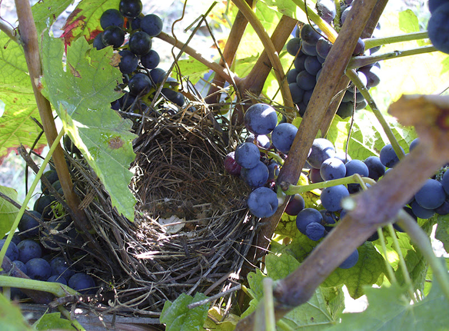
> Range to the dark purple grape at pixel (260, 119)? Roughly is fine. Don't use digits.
twenty-nine centimetres
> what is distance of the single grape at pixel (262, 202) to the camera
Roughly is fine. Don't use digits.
twenty-eight centimetres
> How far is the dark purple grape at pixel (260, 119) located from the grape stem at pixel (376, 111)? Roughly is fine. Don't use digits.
six centimetres
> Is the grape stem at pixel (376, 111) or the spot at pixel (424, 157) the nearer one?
the spot at pixel (424, 157)
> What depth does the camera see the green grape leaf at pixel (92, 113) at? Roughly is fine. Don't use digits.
twenty-eight centimetres
